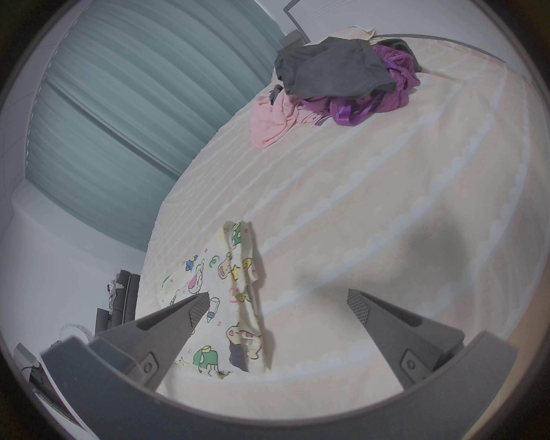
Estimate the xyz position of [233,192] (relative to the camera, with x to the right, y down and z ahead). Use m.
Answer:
(-0.098, -0.065, 0.339)

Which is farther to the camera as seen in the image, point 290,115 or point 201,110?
point 201,110

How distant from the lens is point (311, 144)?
0.24 meters

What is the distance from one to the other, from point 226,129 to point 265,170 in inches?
29.10

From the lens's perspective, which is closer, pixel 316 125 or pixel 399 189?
pixel 399 189

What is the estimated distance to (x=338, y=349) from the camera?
0.327ft

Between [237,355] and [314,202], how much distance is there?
20.5 cm

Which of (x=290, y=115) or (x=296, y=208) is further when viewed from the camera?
(x=290, y=115)

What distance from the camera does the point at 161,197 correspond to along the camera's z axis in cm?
144.3

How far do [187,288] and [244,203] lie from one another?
0.19m

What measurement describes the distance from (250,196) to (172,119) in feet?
4.65

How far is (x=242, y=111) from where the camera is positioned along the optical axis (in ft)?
2.71

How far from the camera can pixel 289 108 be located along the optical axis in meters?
0.31

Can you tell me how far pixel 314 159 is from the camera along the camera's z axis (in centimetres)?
22.3

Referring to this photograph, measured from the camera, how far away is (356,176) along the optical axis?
166 millimetres

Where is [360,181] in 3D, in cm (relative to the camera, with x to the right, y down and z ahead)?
(10.4, -4.7, 16.0)

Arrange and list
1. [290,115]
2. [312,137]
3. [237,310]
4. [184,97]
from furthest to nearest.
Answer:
[184,97], [290,115], [312,137], [237,310]

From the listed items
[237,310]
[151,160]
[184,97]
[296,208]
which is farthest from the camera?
[151,160]

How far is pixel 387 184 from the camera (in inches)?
5.40

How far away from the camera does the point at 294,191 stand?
0.722 ft

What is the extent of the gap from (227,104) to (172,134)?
0.58m

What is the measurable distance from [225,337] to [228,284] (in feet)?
0.22

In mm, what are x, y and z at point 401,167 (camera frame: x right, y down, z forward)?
(146, -61, 132)
